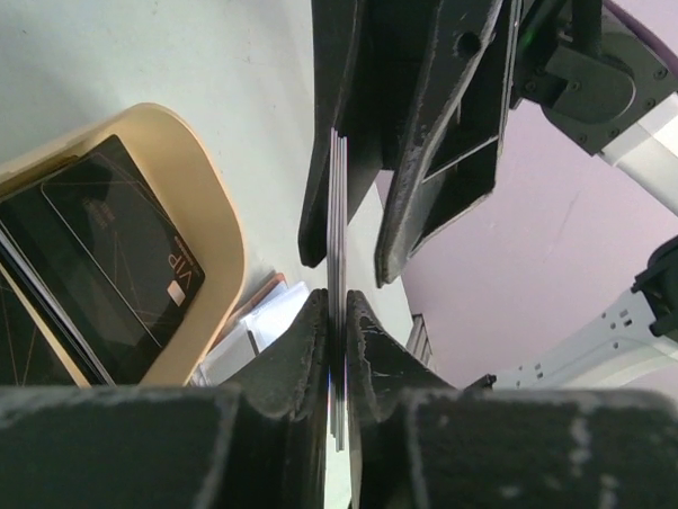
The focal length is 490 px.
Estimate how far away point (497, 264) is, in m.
0.837
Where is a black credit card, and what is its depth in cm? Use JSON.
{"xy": [99, 194], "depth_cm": 20.1}
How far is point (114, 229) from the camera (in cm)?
20.4
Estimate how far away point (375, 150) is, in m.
0.200
